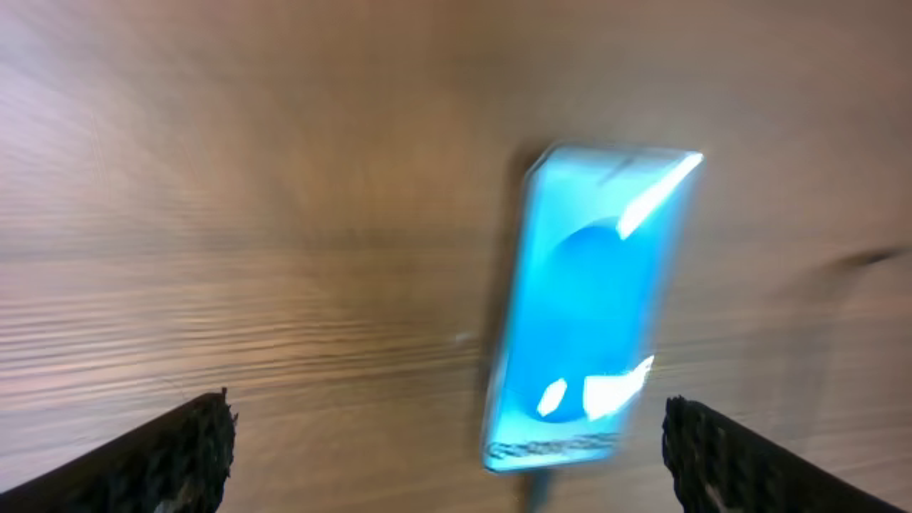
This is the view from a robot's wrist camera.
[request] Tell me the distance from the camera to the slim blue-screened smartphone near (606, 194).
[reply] About 0.174 m
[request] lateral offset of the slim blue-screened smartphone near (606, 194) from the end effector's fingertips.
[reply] Right by 0.057 m
